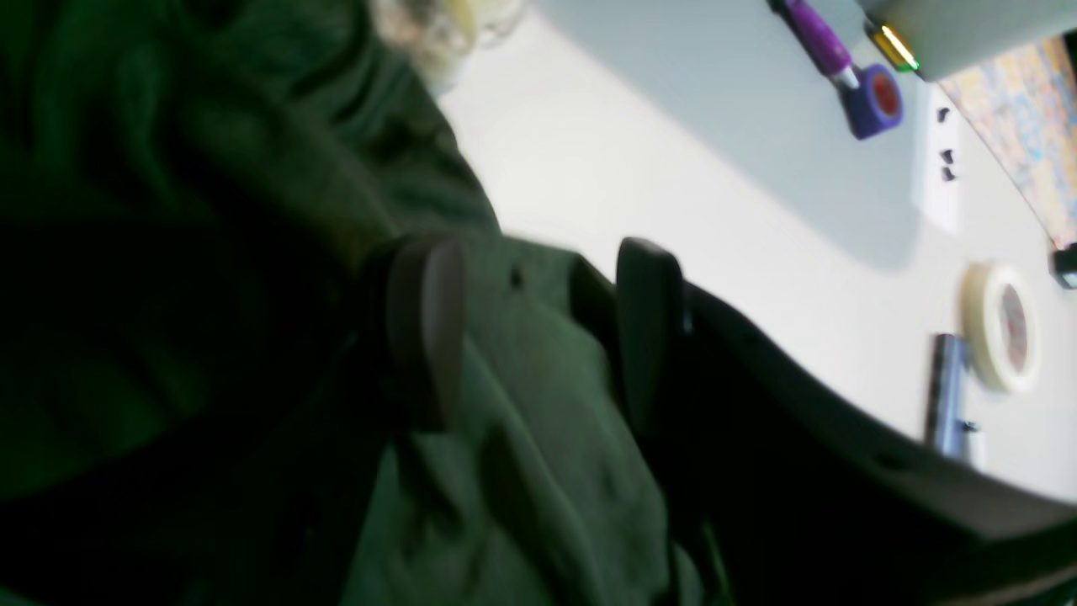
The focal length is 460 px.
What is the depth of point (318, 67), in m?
0.160
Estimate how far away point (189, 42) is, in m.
0.140
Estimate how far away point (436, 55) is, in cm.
18.8
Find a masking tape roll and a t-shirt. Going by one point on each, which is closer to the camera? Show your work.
Masking tape roll: at (1000, 337), depth ≈ 38.1 cm
T-shirt: at (252, 168), depth ≈ 14.2 cm
Compare the depths: 14.2 < 38.1
Answer: t-shirt
